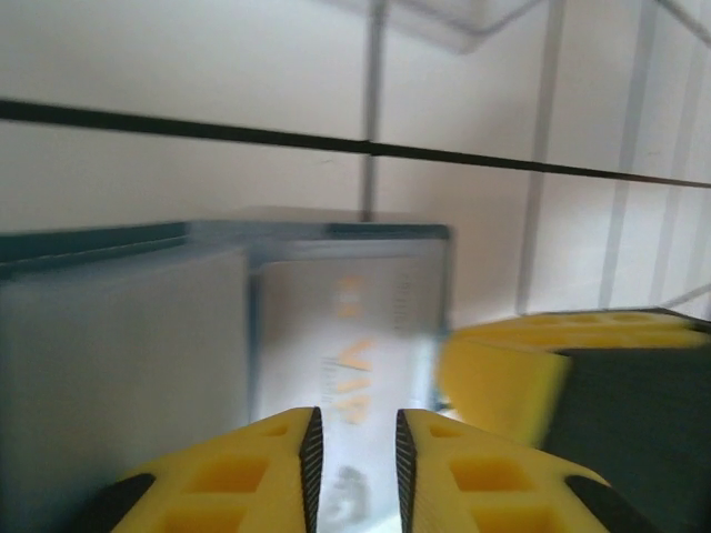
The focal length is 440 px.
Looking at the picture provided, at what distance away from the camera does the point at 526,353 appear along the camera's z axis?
3.96 inches

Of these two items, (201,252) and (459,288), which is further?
(459,288)

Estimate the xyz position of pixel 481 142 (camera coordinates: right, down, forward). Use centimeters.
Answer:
(4.8, -4.8, 16.6)

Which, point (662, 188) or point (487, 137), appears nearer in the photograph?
point (487, 137)

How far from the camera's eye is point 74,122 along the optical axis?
8.5cm

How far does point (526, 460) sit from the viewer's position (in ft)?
0.223

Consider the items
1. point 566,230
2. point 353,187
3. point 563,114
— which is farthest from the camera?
point 566,230

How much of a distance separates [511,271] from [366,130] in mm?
103

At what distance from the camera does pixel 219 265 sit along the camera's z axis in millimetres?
106

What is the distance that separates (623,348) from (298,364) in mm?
82

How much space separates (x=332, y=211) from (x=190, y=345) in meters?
0.053

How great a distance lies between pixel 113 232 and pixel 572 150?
8.03 inches

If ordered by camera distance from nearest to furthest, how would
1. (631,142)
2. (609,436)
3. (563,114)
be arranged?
(609,436), (563,114), (631,142)

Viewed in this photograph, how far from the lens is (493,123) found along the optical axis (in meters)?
0.169

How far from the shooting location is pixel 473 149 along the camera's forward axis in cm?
16.3

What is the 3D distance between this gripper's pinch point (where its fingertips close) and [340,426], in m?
0.049

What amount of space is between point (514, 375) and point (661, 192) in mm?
279

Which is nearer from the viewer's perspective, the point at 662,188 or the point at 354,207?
the point at 354,207

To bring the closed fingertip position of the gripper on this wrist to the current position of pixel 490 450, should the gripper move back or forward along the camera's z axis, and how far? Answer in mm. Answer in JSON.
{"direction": "back", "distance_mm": 23}

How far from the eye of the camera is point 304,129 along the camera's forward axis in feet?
0.384

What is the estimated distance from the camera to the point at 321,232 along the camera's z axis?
126 millimetres

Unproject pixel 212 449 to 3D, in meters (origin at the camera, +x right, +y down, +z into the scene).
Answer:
(-0.023, 0.030, 0.072)

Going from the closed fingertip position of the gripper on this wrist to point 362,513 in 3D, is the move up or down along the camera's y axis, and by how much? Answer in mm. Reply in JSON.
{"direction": "down", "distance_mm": 53}

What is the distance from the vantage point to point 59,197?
85 mm

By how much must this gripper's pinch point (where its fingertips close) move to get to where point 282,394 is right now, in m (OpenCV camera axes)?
(-0.021, 0.001, 0.030)

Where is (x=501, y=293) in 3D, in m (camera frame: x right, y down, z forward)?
(0.066, 0.011, 0.194)

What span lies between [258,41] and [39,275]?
7.1 cm
